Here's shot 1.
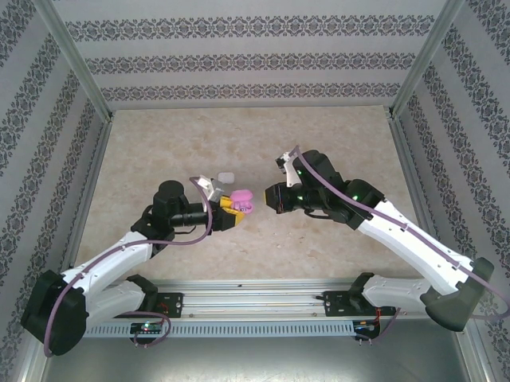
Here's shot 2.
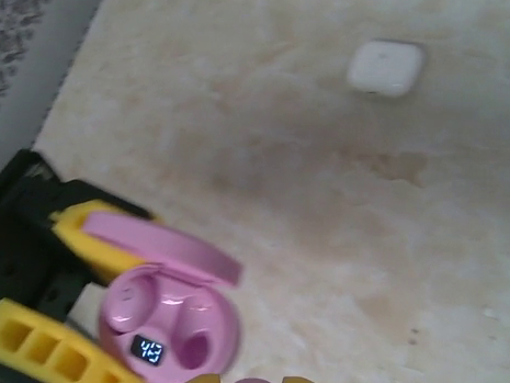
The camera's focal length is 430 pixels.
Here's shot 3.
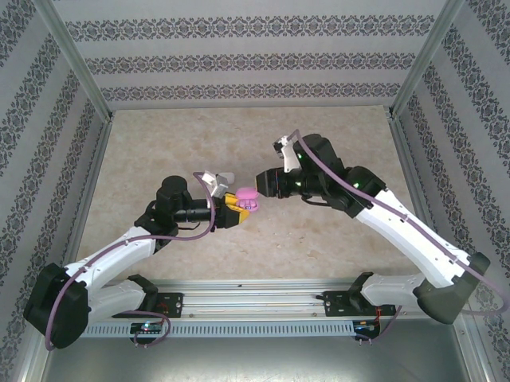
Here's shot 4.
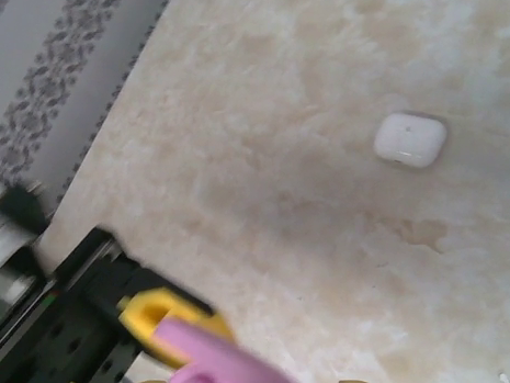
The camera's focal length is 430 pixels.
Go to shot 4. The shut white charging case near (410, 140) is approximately 59 mm in width.
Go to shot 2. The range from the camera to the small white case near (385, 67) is 355 mm.
